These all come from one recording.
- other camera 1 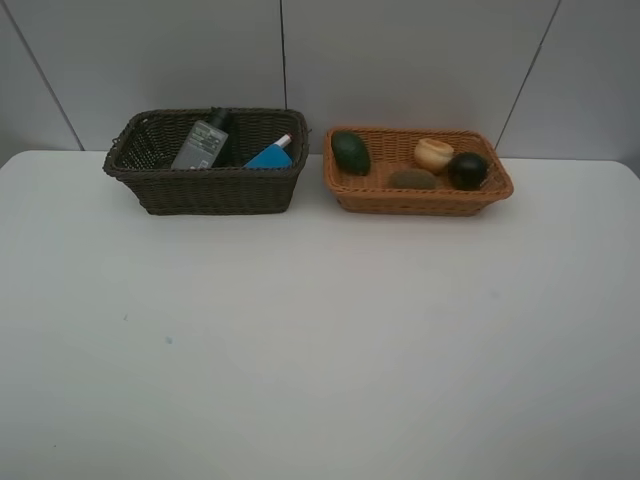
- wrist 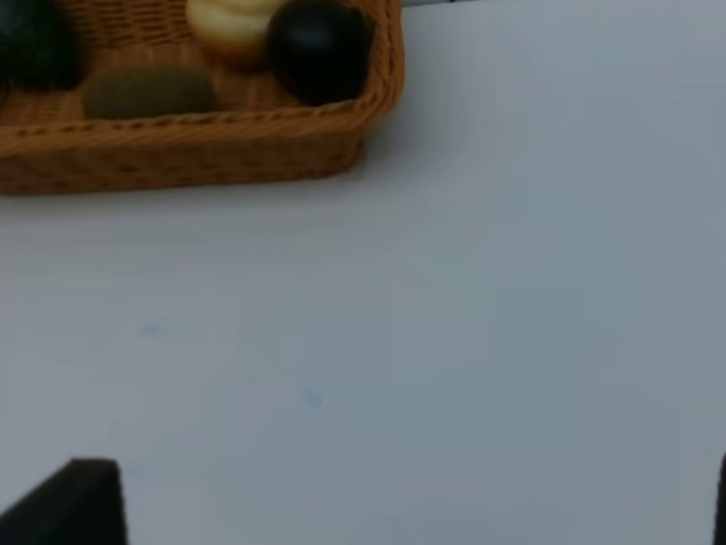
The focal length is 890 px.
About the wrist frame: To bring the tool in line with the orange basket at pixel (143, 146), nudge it left.
